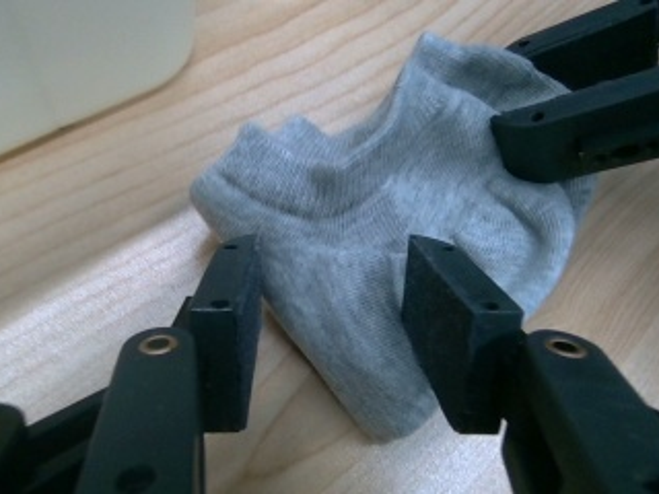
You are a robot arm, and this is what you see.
The range from the camera to point <62, 248> is one hundred nine millimetres.
Of point <303, 147> and point <629, 21>, the shallower in depth is point <303, 147>.
The camera sees point <29, 272> at a depth of one hundred four millimetres.
